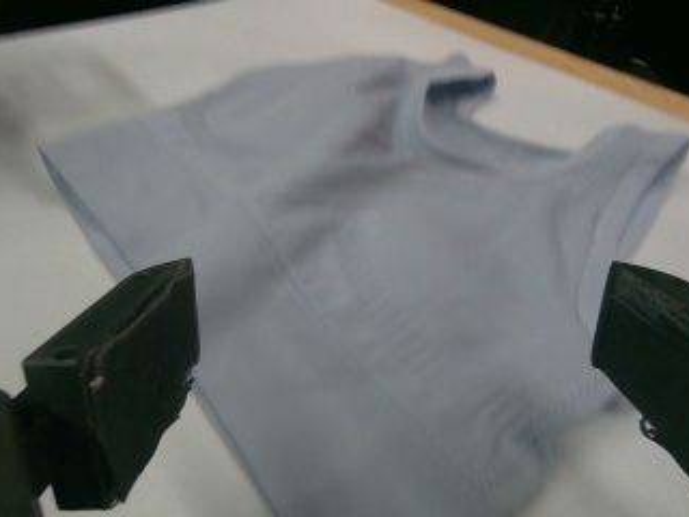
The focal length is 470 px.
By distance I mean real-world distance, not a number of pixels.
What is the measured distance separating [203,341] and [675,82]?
187.1 cm

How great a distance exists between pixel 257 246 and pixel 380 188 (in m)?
0.077

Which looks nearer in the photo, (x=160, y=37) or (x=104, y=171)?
(x=104, y=171)

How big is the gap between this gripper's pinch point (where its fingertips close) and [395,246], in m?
0.121

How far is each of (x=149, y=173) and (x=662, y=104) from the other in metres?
0.449

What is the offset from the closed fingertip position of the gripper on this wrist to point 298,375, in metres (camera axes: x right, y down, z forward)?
(-0.028, 0.041, 0.078)

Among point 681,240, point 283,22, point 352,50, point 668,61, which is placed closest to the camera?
point 681,240

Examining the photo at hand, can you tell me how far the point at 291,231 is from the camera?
22.1cm

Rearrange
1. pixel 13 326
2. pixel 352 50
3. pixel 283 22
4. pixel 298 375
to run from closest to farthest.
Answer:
pixel 298 375
pixel 13 326
pixel 352 50
pixel 283 22

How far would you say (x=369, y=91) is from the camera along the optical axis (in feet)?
0.987

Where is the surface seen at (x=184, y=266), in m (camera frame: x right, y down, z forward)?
(-0.030, 0.001, 0.087)

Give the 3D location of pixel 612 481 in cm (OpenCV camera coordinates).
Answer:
(9.9, 8.2, 17.1)

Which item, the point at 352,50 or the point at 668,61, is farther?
the point at 668,61

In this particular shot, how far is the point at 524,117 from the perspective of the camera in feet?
1.209

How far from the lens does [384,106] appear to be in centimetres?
29.8

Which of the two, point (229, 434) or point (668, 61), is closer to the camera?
point (229, 434)

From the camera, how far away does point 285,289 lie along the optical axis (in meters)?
0.211

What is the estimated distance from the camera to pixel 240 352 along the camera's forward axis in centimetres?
19.6

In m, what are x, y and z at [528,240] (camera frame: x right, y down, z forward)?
(0.097, -0.010, 0.245)

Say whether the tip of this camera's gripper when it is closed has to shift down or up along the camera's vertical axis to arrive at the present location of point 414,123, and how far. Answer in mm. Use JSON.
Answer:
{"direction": "up", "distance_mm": 93}

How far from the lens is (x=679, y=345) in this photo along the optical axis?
7.2cm

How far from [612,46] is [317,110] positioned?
1874 mm

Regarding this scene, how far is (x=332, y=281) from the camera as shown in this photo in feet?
0.709

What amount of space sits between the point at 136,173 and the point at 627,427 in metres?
0.277

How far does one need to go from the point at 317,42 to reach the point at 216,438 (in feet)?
1.355

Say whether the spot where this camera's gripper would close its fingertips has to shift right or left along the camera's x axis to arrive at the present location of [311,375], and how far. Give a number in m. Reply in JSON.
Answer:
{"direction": "left", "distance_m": 0.023}

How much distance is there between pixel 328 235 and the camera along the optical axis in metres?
0.228
